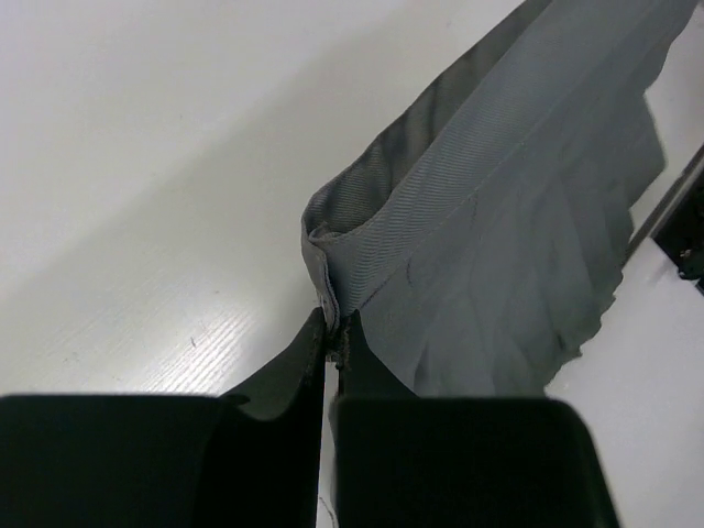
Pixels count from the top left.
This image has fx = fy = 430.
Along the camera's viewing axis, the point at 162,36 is 42.3 centimeters out.
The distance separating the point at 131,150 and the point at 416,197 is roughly 34.6 centimeters.
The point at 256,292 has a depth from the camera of 40.4 centimeters.
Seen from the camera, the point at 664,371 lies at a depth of 48.8 centimeters.
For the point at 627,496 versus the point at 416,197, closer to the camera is the point at 416,197.
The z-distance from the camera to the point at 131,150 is 39.9 centimeters.
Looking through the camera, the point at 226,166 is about 41.6 centimeters away.
